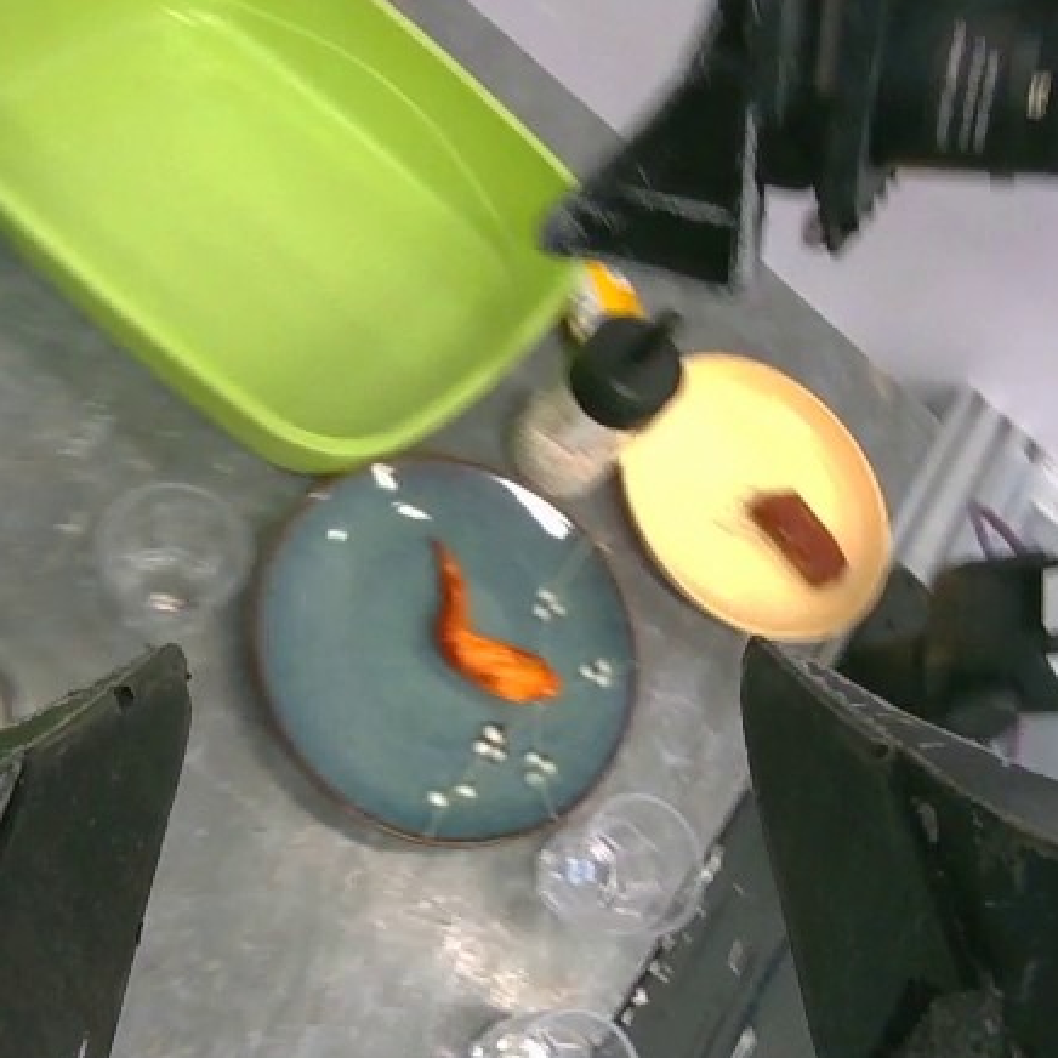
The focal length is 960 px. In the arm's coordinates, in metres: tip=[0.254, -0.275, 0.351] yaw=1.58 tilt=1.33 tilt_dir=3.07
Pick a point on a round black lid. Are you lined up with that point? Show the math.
Round black lid: pixel (624, 372)
Spot straight below the gripper: (240, 890)
Offset right in the image: about 0.160 m
Offset up in the image: about 0.249 m
Image right, in the arm's axes = (cos(yaw), sin(yaw)) = (cos(1.58), sin(1.58)) = (-0.009, 1.000)
Image up, in the arm's axes = (-sin(yaw), cos(yaw)) = (-1.000, -0.009)
Move = offset right * image right + offset up * image up = 0.160 * (-0.009, 1.000) + 0.249 * (-1.000, -0.009) = (-0.250, 0.158) m
New position = tip + move = (0.254, -0.275) + (-0.250, 0.158) = (0.004, -0.117) m
Distance to move = sqrt((-0.250)^2 + 0.158^2) = 0.296 m
Lined up (within 0.02 m)? 0.296 >= 0.02, so no
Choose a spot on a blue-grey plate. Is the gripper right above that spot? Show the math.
Blue-grey plate: pixel (430, 758)
Spot straight below the gripper: (240, 890)
Offset right in the image: about 0.088 m
Offset up in the image: about 0.065 m
Image right, in the arm's axes = (cos(yaw), sin(yaw)) = (cos(1.58), sin(1.58)) = (-0.009, 1.000)
Image up, in the arm's axes = (-sin(yaw), cos(yaw)) = (-1.000, -0.009)
Move = offset right * image right + offset up * image up = 0.088 * (-0.009, 1.000) + 0.065 * (-1.000, -0.009) = (-0.066, 0.087) m
New position = tip + move = (0.254, -0.275) + (-0.066, 0.087) = (0.188, -0.188) m
Distance to move = sqrt((-0.066)^2 + 0.087^2) = 0.109 m
Lined up (within 0.02 m)? 0.109 >= 0.02, so no
